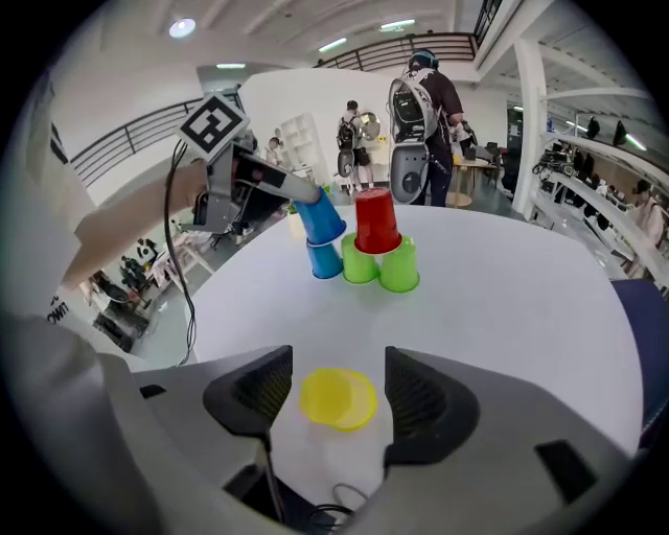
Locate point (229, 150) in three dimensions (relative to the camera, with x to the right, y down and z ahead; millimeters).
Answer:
(-109, -118, 118)

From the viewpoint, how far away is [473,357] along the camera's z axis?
0.496 feet

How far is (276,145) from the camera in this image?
3.173m

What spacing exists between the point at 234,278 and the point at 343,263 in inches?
12.74

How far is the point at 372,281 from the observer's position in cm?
29.1

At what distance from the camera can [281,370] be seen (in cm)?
8.0

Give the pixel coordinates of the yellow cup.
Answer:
[337,398]

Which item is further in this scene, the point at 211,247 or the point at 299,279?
the point at 211,247

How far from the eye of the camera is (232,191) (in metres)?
0.149

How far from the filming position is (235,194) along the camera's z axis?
16.1 cm

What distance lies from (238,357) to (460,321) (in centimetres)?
26.4

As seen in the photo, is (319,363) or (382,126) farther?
(382,126)

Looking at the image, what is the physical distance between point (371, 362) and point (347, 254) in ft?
0.550

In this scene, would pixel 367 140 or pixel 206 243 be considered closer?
pixel 367 140

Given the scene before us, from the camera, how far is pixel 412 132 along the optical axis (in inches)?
34.27

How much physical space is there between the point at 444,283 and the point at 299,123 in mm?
4191

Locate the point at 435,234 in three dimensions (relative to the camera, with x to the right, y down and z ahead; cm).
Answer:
(24.1, -8.6, 35.5)

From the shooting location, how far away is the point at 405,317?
0.223m
